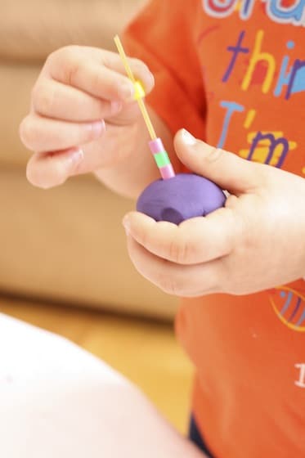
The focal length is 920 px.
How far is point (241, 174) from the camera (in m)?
0.374
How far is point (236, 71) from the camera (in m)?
0.491
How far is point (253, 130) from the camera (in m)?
0.478
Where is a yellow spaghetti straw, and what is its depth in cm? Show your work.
Pixel: (134, 82)
Opposite edges: (115, 35), (154, 139)
Size in the image = sqrt((154 - 115)^2 + (139 - 35)^2) = 111 px
Real size ≈ 4.9 cm
Depth = focal length * real size / size in the image = 920 * 4.9 / 111 = 40.6 cm
